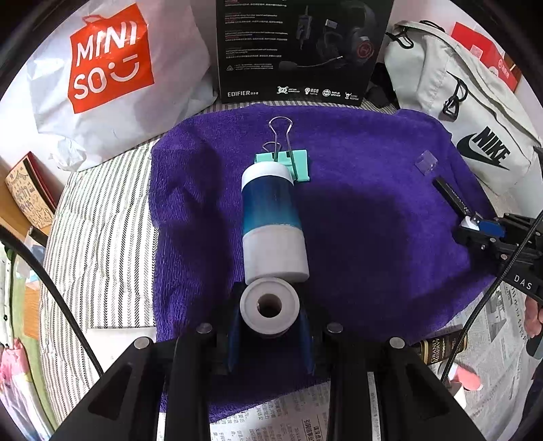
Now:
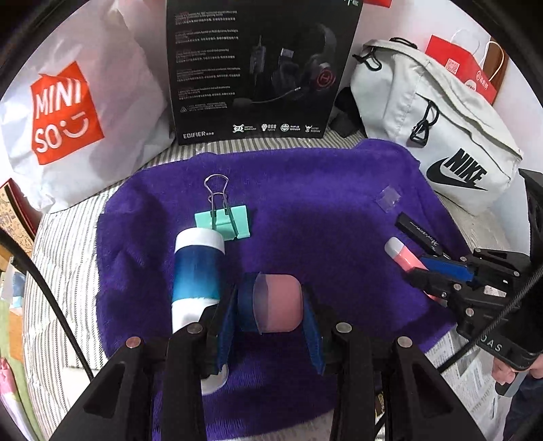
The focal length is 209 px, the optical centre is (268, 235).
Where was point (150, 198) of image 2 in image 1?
[203, 142]
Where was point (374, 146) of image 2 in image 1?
[411, 116]
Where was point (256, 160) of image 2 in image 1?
[310, 114]
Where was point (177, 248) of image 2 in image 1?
[246, 181]
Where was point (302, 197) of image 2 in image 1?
[351, 153]
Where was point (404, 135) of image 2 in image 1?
[437, 109]
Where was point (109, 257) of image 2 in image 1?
[165, 191]
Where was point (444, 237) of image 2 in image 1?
[474, 206]
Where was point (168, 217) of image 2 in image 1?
[222, 161]
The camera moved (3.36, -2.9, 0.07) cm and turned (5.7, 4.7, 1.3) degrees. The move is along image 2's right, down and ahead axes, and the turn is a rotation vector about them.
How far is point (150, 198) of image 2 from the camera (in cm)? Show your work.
In image 1: (203, 142)
Lens distortion: too large to triangulate
Estimated depth ~ 15.9 cm
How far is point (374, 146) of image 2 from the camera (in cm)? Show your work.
In image 1: (411, 116)
Lens distortion: too large to triangulate
Estimated depth ~ 22.8 cm
